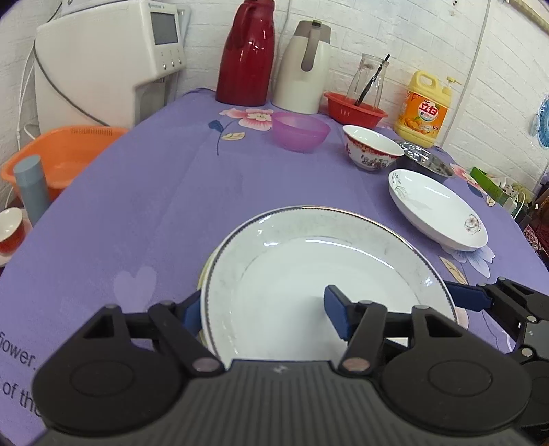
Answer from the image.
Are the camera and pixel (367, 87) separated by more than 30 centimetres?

Yes

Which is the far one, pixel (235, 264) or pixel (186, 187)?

Pixel (186, 187)

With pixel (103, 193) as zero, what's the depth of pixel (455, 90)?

Around 44.0 centimetres

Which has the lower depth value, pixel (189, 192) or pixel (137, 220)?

Pixel (137, 220)

